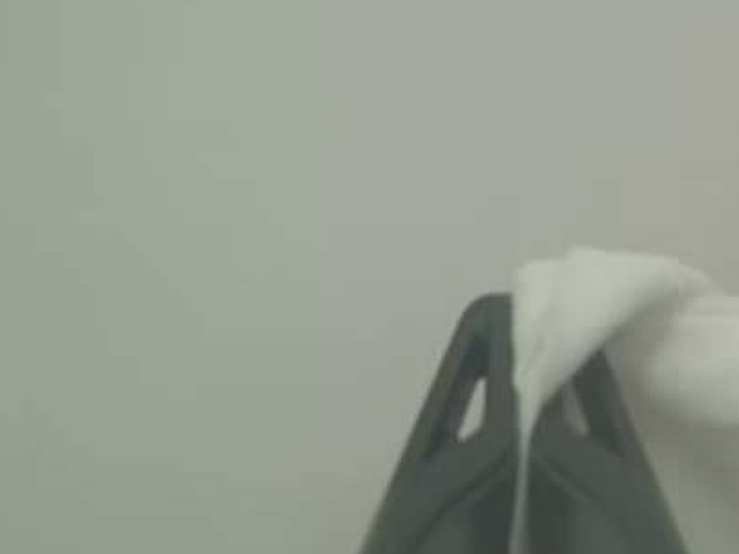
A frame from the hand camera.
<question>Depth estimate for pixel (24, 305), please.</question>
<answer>36.8 centimeters</answer>
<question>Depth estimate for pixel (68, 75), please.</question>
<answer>34.9 centimeters</answer>
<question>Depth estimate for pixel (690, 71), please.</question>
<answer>30.1 centimeters</answer>
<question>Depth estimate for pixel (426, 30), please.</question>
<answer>32.0 centimeters</answer>
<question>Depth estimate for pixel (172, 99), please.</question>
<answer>34.1 centimeters</answer>
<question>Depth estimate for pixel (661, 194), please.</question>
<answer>30.7 centimeters</answer>
